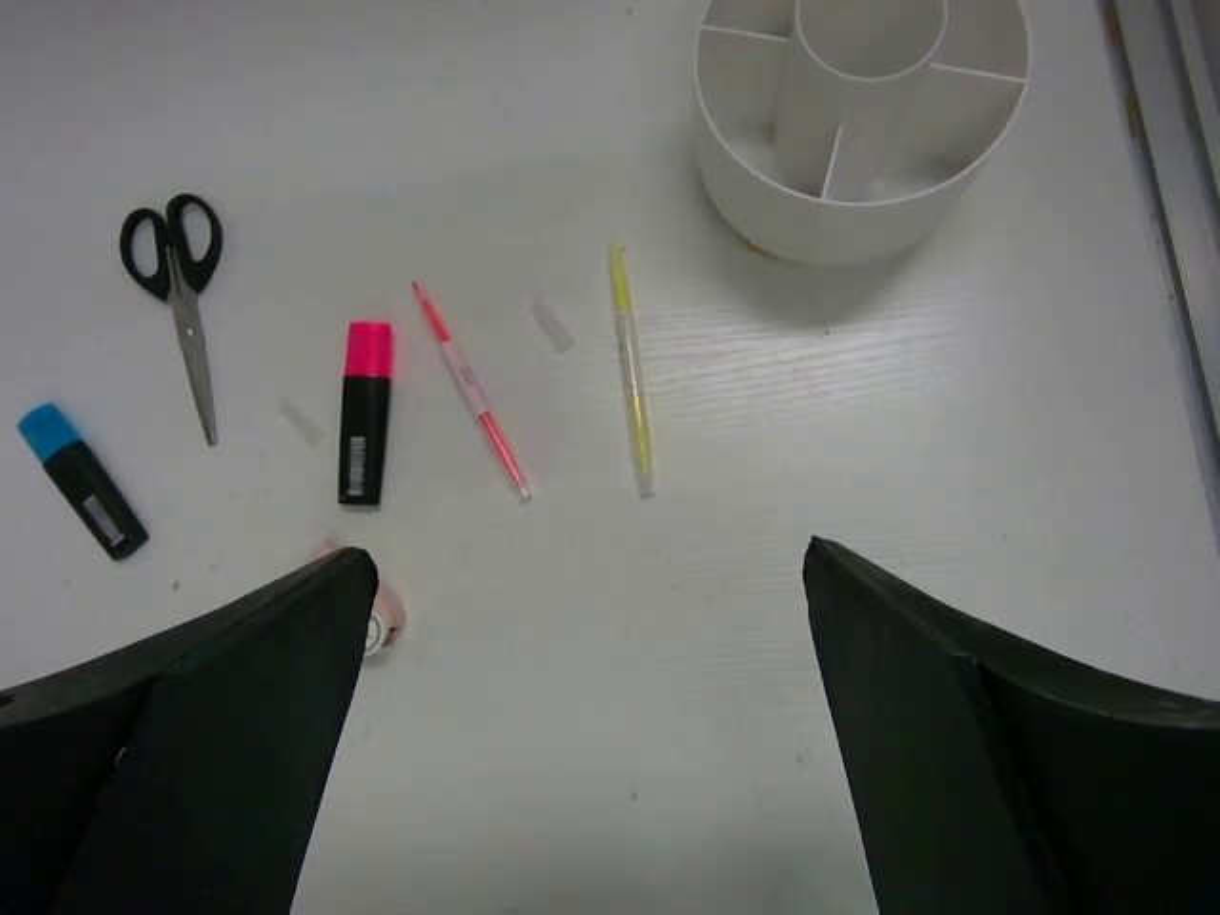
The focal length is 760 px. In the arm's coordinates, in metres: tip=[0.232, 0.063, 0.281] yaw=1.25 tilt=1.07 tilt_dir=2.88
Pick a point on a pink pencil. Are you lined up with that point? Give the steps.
Pink pencil: pixel (471, 393)
Going straight down, the gripper lands at: (664, 592)
Offset right in the picture ≈ -0.105 m
Offset up in the picture ≈ 0.113 m
Picture right, in the arm's axes = (cos(yaw), sin(yaw)) = (cos(1.25), sin(1.25)) = (0.315, 0.949)
Picture up, in the arm's axes = (-sin(yaw), cos(yaw)) = (-0.949, 0.315)
Move = offset right * picture right + offset up * picture up = -0.105 * (0.315, 0.949) + 0.113 * (-0.949, 0.315) = (-0.140, -0.064) m
Target = tip + move = (0.232, 0.063) + (-0.140, -0.064) = (0.092, -0.001) m
Distance to move = sqrt((-0.140)^2 + (-0.064)^2) = 0.154 m
Lined up (within 0.02 m)? 0.154 >= 0.02, so no
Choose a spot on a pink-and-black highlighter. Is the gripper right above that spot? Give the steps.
Pink-and-black highlighter: pixel (363, 410)
Going straight down, the gripper lands at: (664, 592)
Offset right in the picture ≈ -0.165 m
Offset up in the picture ≈ 0.102 m
Picture right, in the arm's axes = (cos(yaw), sin(yaw)) = (cos(1.25), sin(1.25)) = (0.315, 0.949)
Picture up, in the arm's axes = (-sin(yaw), cos(yaw)) = (-0.949, 0.315)
Move = offset right * picture right + offset up * picture up = -0.165 * (0.315, 0.949) + 0.102 * (-0.949, 0.315) = (-0.149, -0.124) m
Target = tip + move = (0.232, 0.063) + (-0.149, -0.124) = (0.083, -0.061) m
Distance to move = sqrt((-0.149)^2 + (-0.124)^2) = 0.194 m
Lined up (within 0.02 m)? 0.194 >= 0.02, so no
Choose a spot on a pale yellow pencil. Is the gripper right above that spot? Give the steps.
Pale yellow pencil: pixel (630, 372)
Going straight down, the gripper lands at: (664, 592)
Offset right in the picture ≈ -0.015 m
Offset up in the picture ≈ 0.121 m
Picture right, in the arm's axes = (cos(yaw), sin(yaw)) = (cos(1.25), sin(1.25)) = (0.315, 0.949)
Picture up, in the arm's axes = (-sin(yaw), cos(yaw)) = (-0.949, 0.315)
Move = offset right * picture right + offset up * picture up = -0.015 * (0.315, 0.949) + 0.121 * (-0.949, 0.315) = (-0.120, 0.024) m
Target = tip + move = (0.232, 0.063) + (-0.120, 0.024) = (0.112, 0.087) m
Distance to move = sqrt((-0.120)^2 + 0.024^2) = 0.122 m
Lined up (within 0.02 m)? 0.122 >= 0.02, so no
